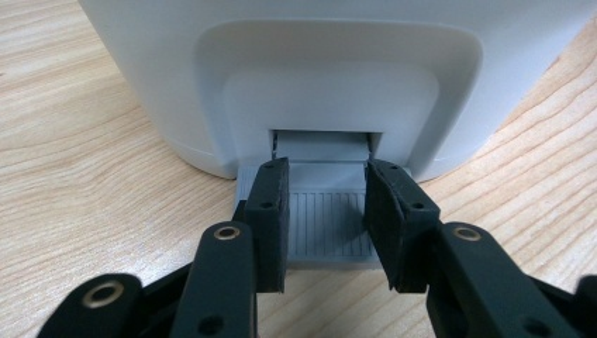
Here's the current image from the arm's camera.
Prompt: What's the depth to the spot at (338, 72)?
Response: Approximately 8.5cm

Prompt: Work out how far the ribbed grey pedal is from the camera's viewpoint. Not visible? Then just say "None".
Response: Approximately 9.8cm

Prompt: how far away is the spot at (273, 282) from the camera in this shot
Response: Approximately 7.5cm

